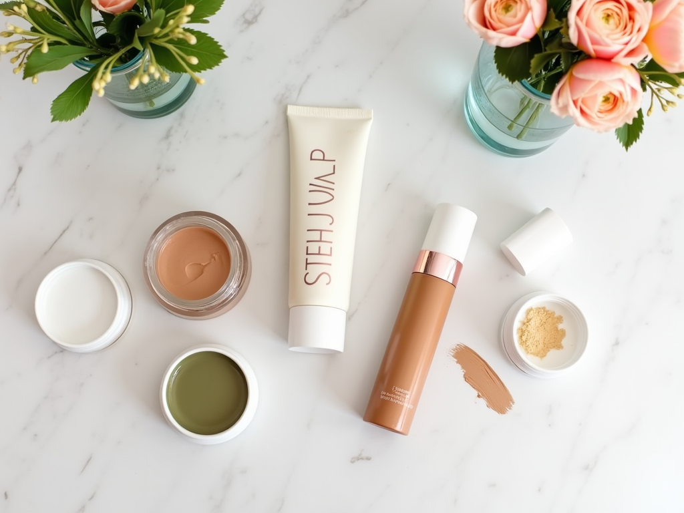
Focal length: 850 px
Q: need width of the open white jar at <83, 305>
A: 5.4 cm.
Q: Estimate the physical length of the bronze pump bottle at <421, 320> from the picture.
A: 12.8 cm.
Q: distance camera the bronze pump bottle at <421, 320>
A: 46.6 cm.
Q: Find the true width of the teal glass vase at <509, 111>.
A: 5.7 cm.
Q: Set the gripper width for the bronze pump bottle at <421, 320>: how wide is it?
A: 2.6 cm.
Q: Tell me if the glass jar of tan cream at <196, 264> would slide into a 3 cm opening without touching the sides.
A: No.
